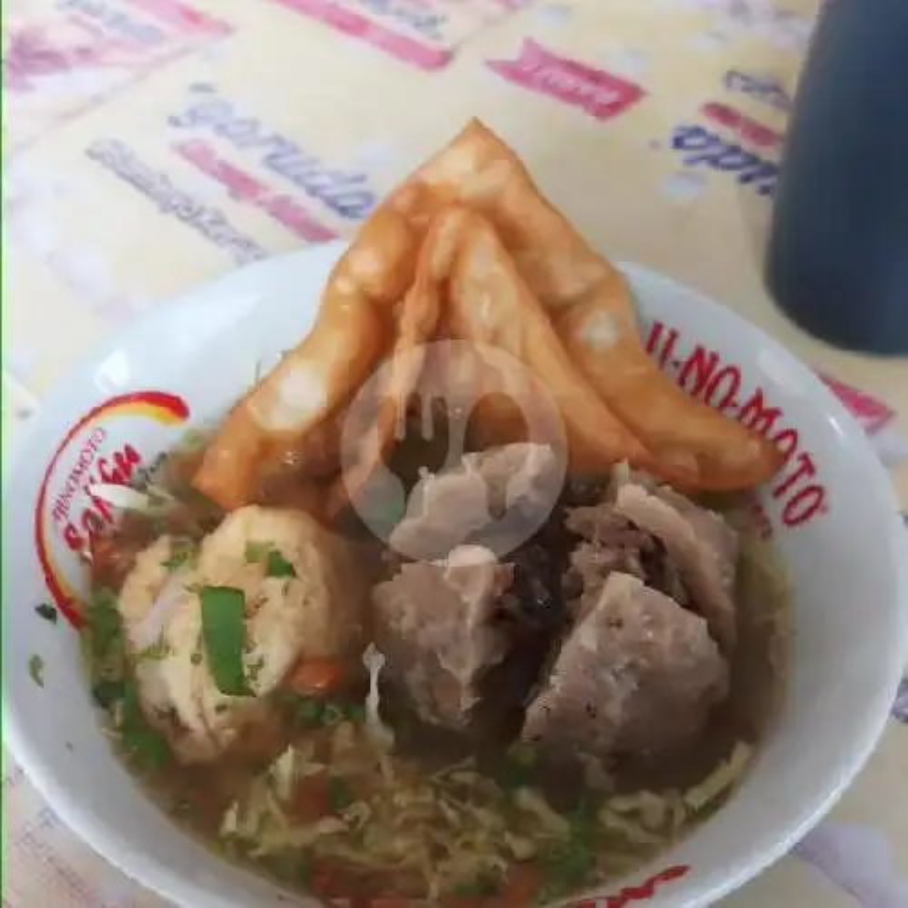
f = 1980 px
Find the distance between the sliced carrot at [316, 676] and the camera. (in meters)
Roughly 0.387 metres.

